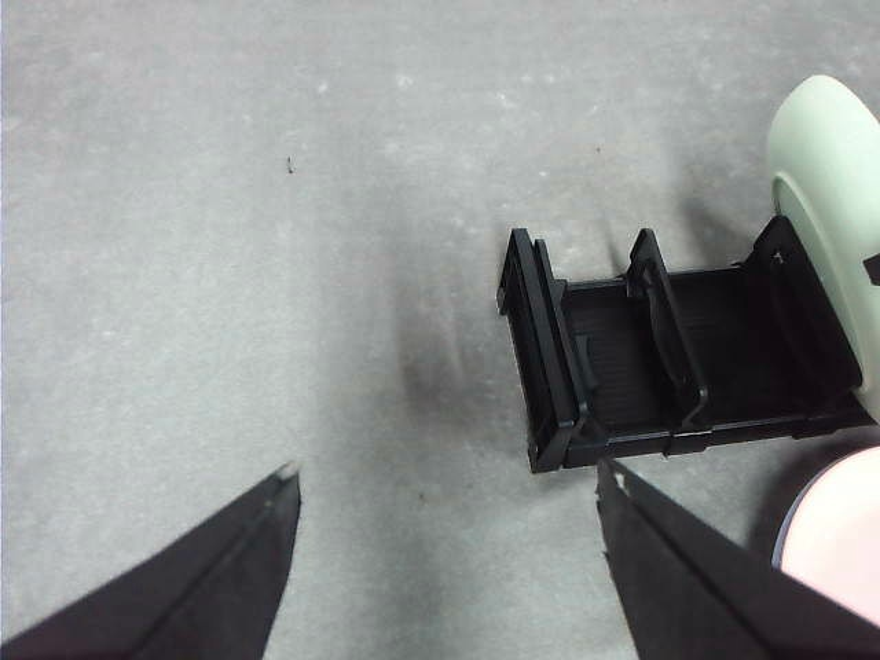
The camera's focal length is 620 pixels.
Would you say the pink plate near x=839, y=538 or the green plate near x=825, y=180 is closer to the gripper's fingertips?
green plate
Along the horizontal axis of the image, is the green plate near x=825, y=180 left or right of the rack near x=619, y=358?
right
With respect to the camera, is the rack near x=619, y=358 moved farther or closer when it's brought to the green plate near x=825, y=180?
closer
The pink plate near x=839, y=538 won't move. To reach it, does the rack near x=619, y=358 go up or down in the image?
down
